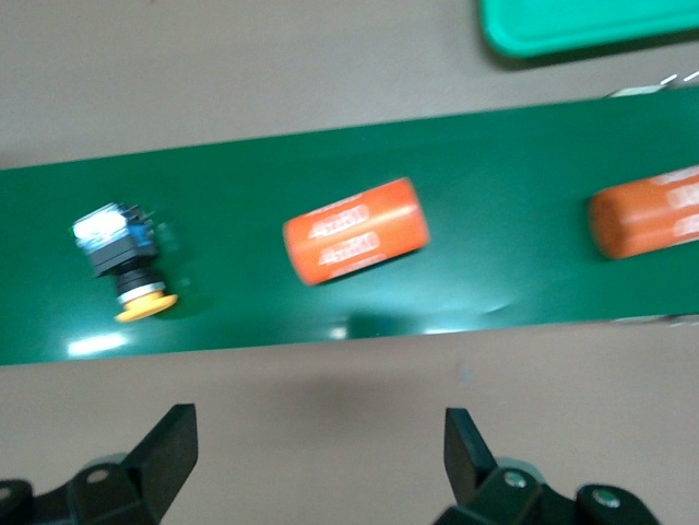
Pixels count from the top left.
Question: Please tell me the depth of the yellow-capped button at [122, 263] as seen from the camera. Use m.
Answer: 0.276 m

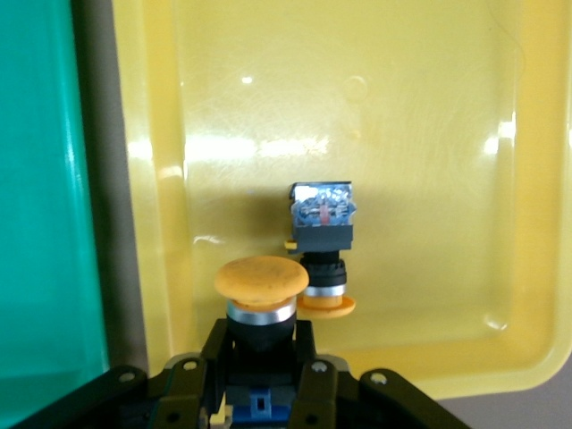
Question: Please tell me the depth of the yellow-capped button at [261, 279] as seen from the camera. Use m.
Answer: 0.135 m

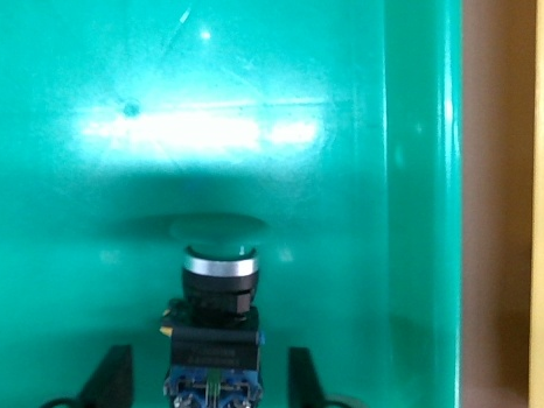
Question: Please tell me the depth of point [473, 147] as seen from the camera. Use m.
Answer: 0.200 m

